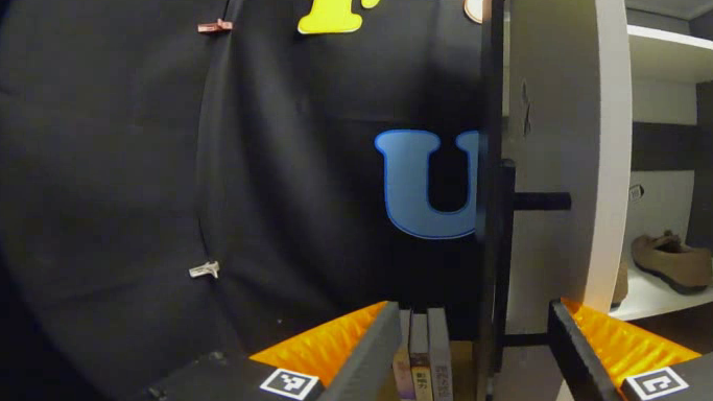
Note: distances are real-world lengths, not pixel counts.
Going straight from the point at (430, 272) to the point at (401, 122) covers fifty-one centimetres.
From the camera's viewpoint, the closer of the point at (430, 272) and the point at (643, 207) is the point at (643, 207).
The distance of the point at (425, 175) from the point at (566, 319) is about eighty-four centimetres.
